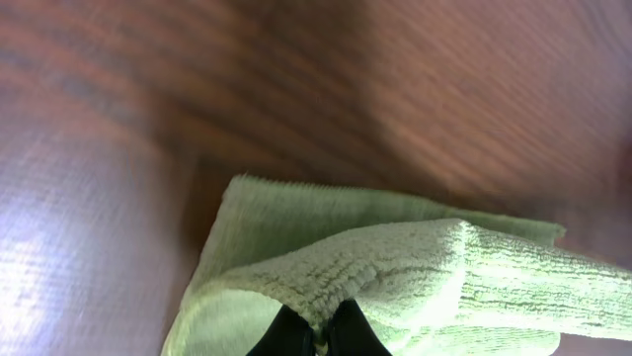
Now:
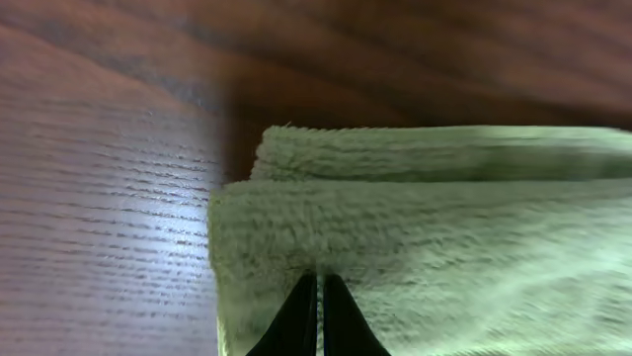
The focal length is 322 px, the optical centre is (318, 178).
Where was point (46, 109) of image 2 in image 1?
[49, 136]
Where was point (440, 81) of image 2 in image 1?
[339, 158]
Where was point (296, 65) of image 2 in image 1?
[252, 135]
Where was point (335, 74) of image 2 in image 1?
[276, 145]
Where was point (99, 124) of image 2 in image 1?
[93, 154]
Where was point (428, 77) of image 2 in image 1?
[332, 155]
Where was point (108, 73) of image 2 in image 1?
[112, 118]
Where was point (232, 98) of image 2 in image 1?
[205, 150]
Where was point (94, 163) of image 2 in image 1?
[79, 185]
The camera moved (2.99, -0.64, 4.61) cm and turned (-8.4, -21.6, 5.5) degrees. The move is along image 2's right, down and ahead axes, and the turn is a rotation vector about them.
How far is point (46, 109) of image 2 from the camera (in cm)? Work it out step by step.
Same point in image 1: (49, 136)
Lens distortion: small
With the camera's turn undone = (49, 136) rotated by (8.4, 21.6, -5.5) degrees = (204, 116)
Parallax in x = 204 - 46 = 158 px
Pixels from centre = 204 - 318 = -114 px
Depth = (focal length * move right - pixels from centre * move ahead) / parallax = (322 * 2.99 - (-114) * 4.61) / 158 = (962.78 - (-525.54)) / 158 = 1488.32 / 158 = 9.4 cm
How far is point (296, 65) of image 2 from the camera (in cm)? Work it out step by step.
Same point in image 1: (252, 135)
Lens distortion: small
With the camera's turn undone = (252, 135) rotated by (8.4, 21.6, -5.5) degrees = (368, 87)
Parallax in x = 368 - 296 = 72 px
Pixels from centre = 368 - 318 = 50 px
Depth = (focal length * move right - pixels from centre * move ahead) / parallax = (322 * 2.99 - 50 * 4.61) / 72 = (962.78 - 230.5) / 72 = 732.28 / 72 = 10.2 cm
